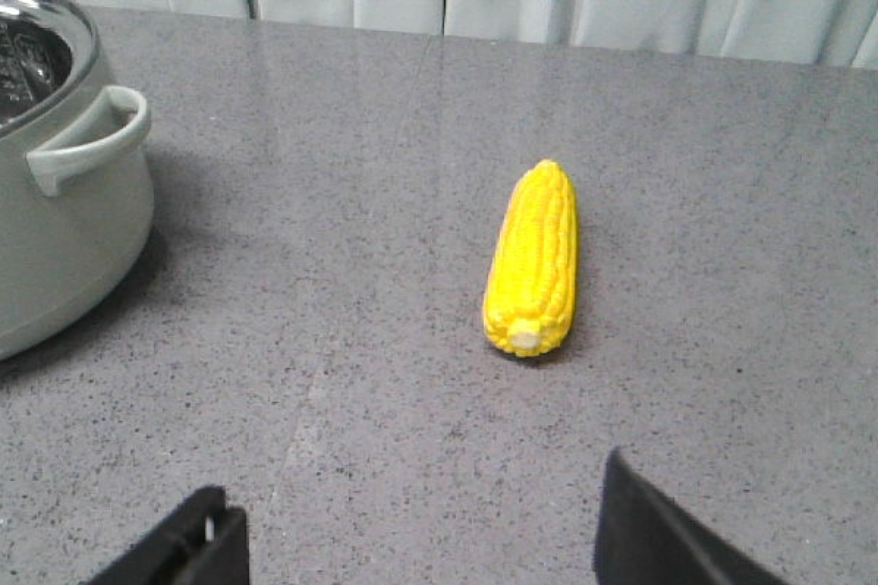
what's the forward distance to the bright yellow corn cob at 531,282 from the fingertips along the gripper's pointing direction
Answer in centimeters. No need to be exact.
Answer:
28 cm
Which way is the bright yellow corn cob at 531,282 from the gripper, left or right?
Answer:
right
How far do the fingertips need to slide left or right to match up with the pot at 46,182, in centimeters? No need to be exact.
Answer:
left 18 cm
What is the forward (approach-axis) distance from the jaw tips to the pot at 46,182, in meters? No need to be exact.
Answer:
0.26 m
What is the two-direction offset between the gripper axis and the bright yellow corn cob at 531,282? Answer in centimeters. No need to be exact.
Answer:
right 6 cm, then down 4 cm
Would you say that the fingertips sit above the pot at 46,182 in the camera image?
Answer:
no
